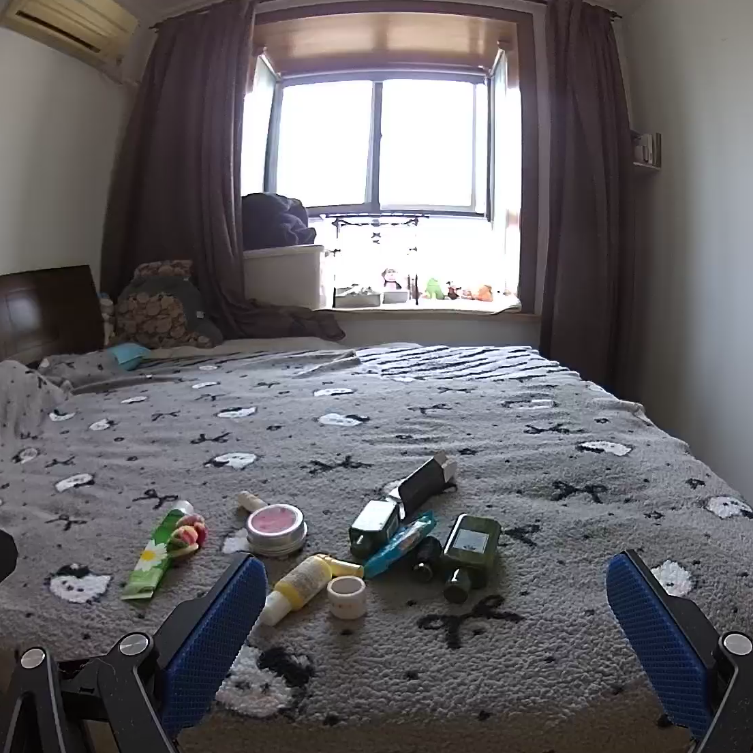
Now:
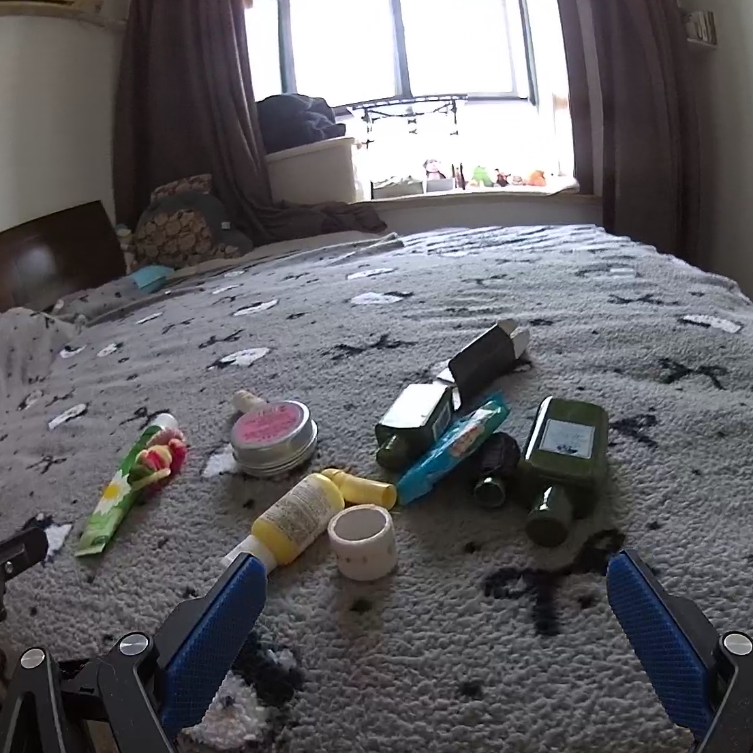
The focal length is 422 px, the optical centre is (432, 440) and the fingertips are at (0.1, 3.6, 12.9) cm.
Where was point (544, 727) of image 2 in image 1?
[452, 694]
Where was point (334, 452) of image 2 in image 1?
[319, 543]
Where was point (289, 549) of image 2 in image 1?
[299, 600]
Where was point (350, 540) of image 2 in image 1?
[342, 593]
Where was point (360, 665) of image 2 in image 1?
[349, 662]
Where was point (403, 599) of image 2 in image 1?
[371, 629]
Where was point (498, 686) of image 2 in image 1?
[427, 673]
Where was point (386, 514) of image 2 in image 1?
[361, 581]
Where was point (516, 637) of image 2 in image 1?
[437, 649]
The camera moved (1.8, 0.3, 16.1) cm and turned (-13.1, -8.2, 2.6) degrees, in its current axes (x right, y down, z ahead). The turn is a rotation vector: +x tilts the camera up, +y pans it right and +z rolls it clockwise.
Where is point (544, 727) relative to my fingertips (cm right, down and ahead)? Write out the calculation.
In image 1: (452, 694)
Lens distortion: large, but it mostly cancels out here
Corrected for the turn = (452, 694) rotated by (13.1, 8.2, -2.6) degrees = (517, 577)
Parallax in y = 577 - 727 = -150 px
Pixels from centre = 577 - 440 = 137 px
Depth = (focal length × move down - pixels from centre × move ahead) / parallax = (422 × 0.3 - 137 × 16.1) / (-150) = (126.6 - 2205.7) / (-150) = -2079.1 / (-150) = 13.9 cm
Right of the camera ≈ 4.6 cm
Down from the camera ≈ 11.8 cm
From the fingertips = (right, down, depth) - fingertips = (4.6, 11.8, 13.9) - (0.1, 3.6, 12.9) = (4.5, 8.2, 1.0) cm
Between the fingers? no
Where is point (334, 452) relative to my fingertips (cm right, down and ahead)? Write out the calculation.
In image 1: (319, 543)
Lens distortion: too large to triangulate
Estimated depth ≈ 31.1 cm
Right of the camera ≈ -7.4 cm
Down from the camera ≈ 0.8 cm
From the fingertips = (right, down, depth) - fingertips = (-7.4, 0.8, 31.1) - (0.1, 3.6, 12.9) = (-7.5, -2.8, 18.2) cm
Between the fingers? no
